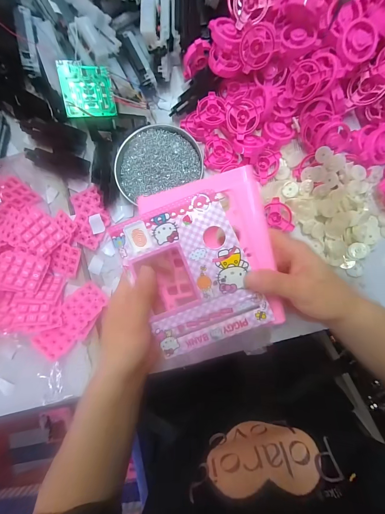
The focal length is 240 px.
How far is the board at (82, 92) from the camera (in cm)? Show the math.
Opposite edges: (55, 61), (116, 114)
Actual size ≈ 12.2 cm
Apparent size = √((116 - 55)² + (114 - 61)²) = 81 px
Depth = focal length × actual size / apparent size = 240 × 12.2 / 81 = 36.1 cm
